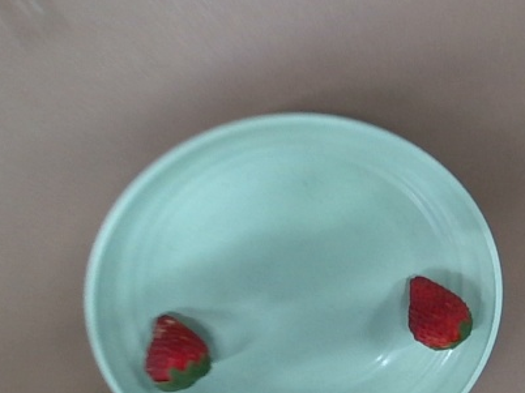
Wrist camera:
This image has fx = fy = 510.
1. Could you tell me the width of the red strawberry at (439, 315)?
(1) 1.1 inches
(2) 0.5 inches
(1) 1.1 inches
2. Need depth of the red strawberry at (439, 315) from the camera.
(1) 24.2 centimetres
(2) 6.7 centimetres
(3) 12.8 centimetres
(1) 24.2 centimetres
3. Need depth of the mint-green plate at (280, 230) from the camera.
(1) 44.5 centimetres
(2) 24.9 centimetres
(2) 24.9 centimetres
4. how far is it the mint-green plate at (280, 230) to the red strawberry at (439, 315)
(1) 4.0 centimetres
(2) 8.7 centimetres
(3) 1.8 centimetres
(2) 8.7 centimetres
